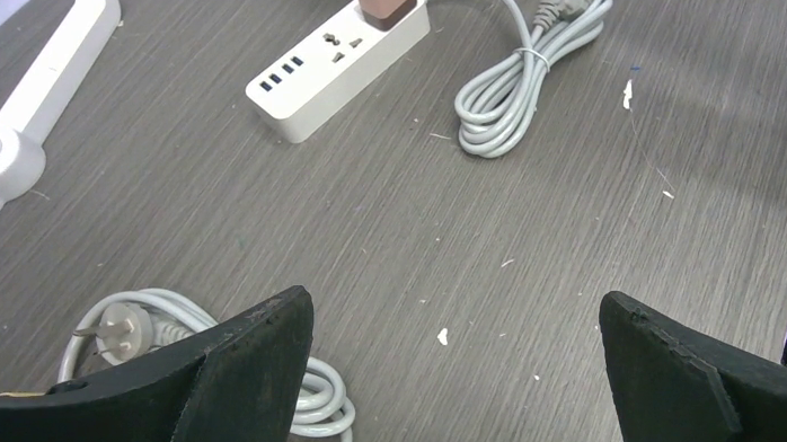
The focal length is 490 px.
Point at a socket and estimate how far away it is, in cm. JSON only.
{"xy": [342, 56], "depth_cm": 37.0}
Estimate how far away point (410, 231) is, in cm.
34.0
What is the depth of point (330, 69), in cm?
36.4
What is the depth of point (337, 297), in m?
0.32
